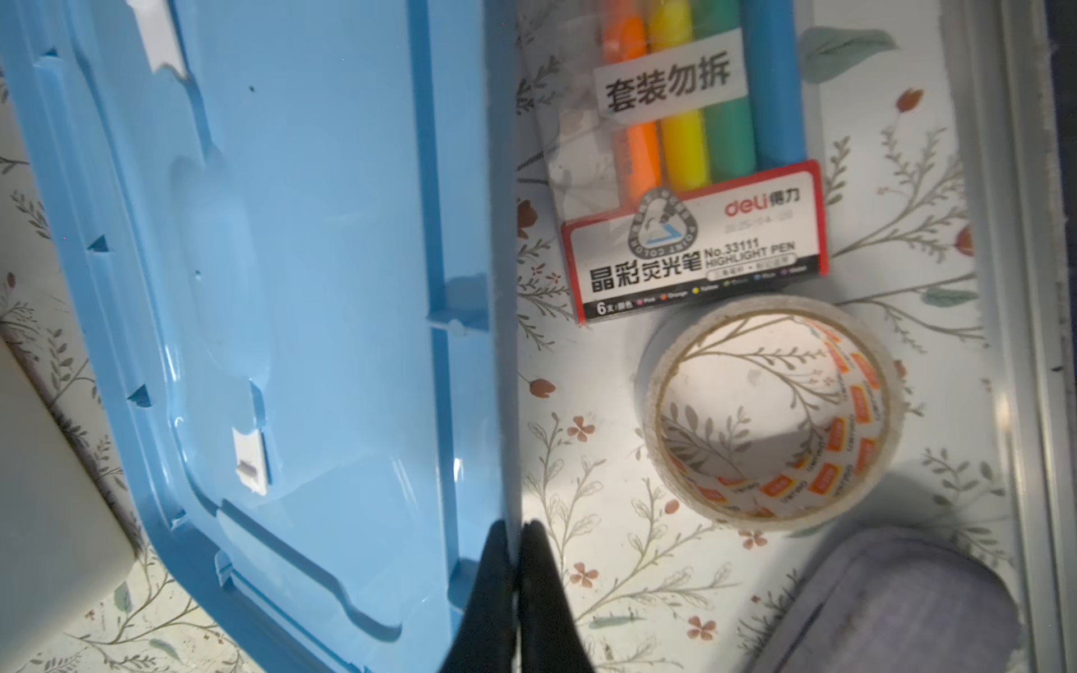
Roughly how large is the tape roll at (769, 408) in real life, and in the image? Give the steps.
Physical size ≈ 9.1 cm
Edge pixels: (686, 326), (860, 500)
Size in pixels = sqrt((860 - 686)^2 + (500 - 326)^2) = 246 px
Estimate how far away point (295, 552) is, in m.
0.16
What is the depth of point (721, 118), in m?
0.13
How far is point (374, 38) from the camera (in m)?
0.08
